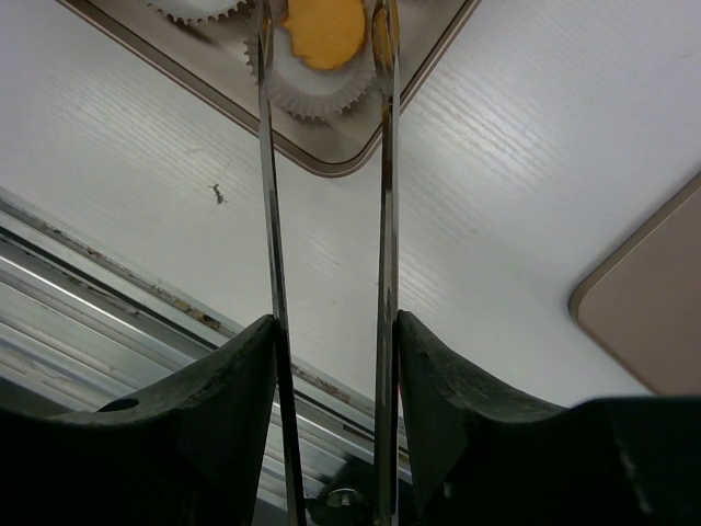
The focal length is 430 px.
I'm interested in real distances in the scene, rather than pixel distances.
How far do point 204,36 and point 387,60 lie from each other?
0.099 meters

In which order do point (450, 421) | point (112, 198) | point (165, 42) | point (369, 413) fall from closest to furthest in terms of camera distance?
point (450, 421) < point (165, 42) < point (112, 198) < point (369, 413)

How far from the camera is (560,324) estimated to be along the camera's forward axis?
0.299 metres

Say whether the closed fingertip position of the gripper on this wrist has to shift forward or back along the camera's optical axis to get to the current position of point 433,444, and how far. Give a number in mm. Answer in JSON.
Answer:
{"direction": "back", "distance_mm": 65}

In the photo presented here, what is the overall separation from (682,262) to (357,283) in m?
0.210

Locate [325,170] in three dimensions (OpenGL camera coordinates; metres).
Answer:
(-0.015, 0.055, -0.249)

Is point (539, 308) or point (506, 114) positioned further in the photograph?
point (539, 308)

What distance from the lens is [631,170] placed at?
26.1cm

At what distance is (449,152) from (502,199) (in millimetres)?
45

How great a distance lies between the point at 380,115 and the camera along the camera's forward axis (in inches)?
9.65

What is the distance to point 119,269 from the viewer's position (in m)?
0.277

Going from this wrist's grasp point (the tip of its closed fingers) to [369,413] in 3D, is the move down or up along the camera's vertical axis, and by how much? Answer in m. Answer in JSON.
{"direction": "down", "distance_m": 0.092}

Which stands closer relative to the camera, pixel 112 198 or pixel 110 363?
pixel 112 198

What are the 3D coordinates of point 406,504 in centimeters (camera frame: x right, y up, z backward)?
(4.5, -19.7, -35.5)

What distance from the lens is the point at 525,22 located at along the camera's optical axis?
0.759 ft

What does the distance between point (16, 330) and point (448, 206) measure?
0.988 feet

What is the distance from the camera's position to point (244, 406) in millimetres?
100

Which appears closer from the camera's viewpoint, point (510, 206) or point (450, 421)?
point (450, 421)

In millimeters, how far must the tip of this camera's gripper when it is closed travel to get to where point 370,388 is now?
181

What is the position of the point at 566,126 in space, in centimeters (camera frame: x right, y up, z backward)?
(12.5, 8.2, -25.1)

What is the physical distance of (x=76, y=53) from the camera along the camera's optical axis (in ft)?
0.763

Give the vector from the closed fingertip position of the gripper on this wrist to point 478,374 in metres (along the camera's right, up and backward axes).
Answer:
(0.031, -0.003, 0.059)

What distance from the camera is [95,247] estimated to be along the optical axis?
0.270 metres

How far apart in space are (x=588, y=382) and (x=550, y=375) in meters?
0.031

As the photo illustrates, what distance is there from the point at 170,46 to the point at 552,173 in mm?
230

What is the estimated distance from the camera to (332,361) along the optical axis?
1.006 feet

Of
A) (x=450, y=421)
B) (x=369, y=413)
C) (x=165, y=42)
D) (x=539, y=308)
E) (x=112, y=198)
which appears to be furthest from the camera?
(x=369, y=413)
